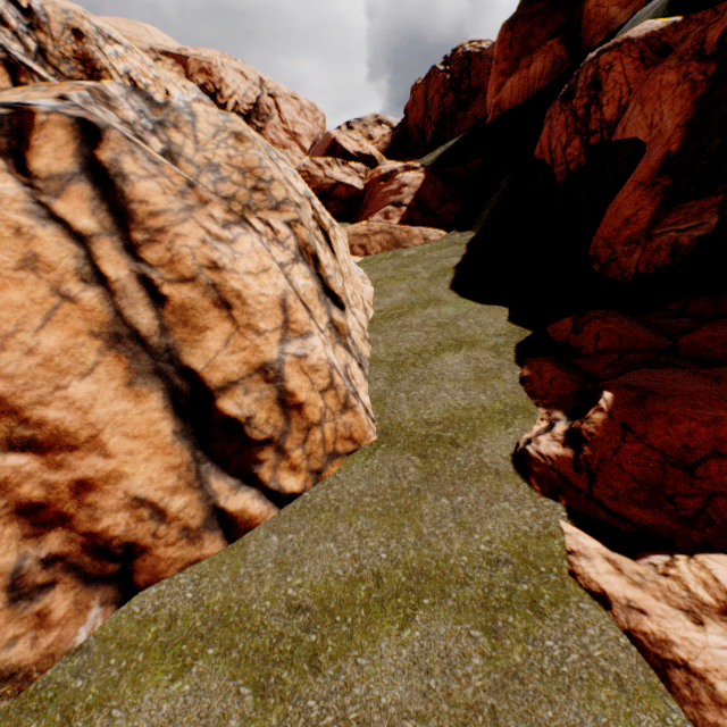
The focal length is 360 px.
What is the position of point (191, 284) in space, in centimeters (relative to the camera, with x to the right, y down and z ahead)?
(-303, -139, 639)

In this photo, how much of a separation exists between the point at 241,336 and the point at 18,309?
3042 mm

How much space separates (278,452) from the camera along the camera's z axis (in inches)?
267

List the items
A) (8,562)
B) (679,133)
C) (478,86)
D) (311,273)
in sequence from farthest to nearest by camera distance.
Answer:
(478,86)
(679,133)
(311,273)
(8,562)

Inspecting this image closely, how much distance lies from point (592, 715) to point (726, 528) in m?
3.39

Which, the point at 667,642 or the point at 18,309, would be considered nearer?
the point at 667,642

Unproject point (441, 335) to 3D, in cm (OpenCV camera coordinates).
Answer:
(238, -85, 1110)

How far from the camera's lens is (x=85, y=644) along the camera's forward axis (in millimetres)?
5031

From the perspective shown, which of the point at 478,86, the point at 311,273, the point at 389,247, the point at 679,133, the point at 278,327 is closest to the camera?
the point at 278,327

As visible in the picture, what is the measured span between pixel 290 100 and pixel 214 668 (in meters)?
83.9

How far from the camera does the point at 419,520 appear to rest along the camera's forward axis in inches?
242

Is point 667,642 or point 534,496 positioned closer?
point 667,642

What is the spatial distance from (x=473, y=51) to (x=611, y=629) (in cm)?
5571

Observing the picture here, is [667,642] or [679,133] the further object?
[679,133]

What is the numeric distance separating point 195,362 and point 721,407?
335 inches

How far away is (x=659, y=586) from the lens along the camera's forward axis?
475cm

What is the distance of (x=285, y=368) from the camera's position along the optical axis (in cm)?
712

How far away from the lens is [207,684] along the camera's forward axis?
4637mm

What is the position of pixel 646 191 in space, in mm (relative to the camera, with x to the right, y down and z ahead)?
(8577, -5208, 11000)

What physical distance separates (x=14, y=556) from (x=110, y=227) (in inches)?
194

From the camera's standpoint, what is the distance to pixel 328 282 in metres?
9.13

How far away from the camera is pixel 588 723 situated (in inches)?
154

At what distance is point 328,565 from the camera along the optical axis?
5.71 meters
